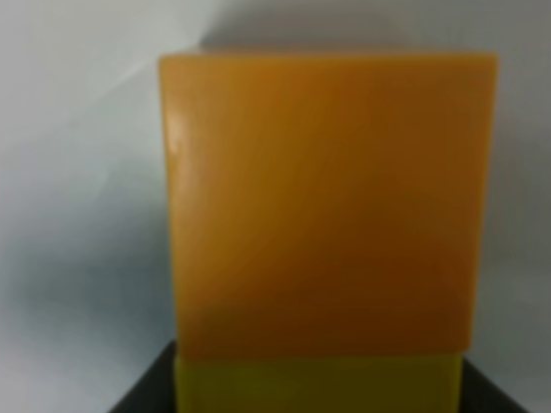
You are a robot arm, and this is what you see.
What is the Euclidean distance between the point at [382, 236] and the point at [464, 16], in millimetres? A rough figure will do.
50 mm.
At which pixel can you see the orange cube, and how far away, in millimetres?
[325, 204], 94 mm
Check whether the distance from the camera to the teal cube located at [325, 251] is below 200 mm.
Teal cube not visible.
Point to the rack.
No rack visible.
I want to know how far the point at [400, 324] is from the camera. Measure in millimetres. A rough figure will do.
100 mm.
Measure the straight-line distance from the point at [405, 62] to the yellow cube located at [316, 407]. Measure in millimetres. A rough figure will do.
58 mm.
